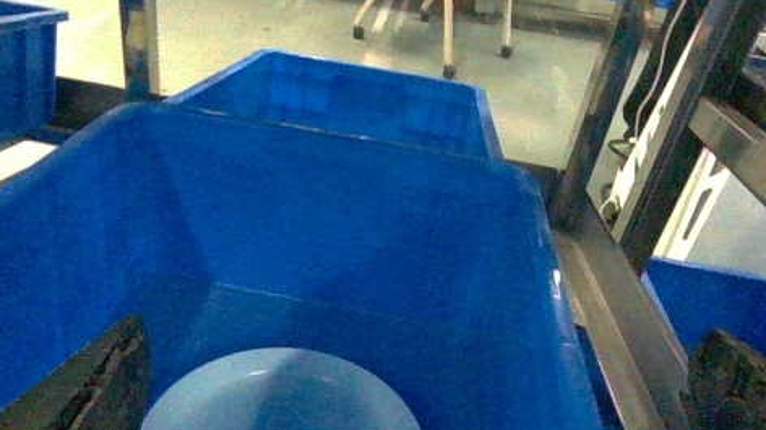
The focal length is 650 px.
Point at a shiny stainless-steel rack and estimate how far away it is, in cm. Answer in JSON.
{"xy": [742, 99], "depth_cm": 77.9}
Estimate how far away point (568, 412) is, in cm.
28.4
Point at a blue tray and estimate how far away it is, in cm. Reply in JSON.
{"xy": [276, 86], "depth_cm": 96.9}
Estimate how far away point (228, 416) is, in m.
0.460
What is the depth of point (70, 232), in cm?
43.9
